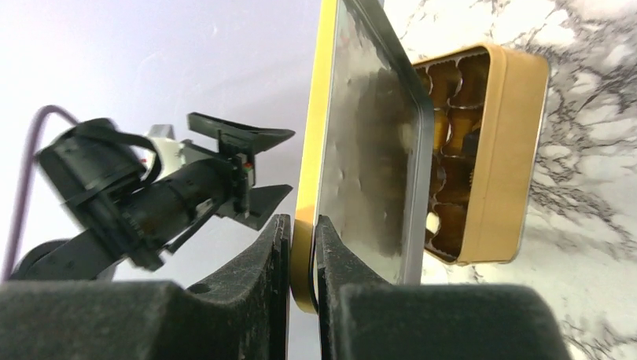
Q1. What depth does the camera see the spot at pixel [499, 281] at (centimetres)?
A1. Around 30.4 cm.

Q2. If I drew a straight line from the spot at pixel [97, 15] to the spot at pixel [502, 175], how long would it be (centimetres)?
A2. Straight line: 55.9 cm.

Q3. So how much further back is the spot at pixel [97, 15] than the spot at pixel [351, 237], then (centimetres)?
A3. Looks like 30.3 cm.

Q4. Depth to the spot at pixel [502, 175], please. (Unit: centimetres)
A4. Estimated at 26.4 cm.

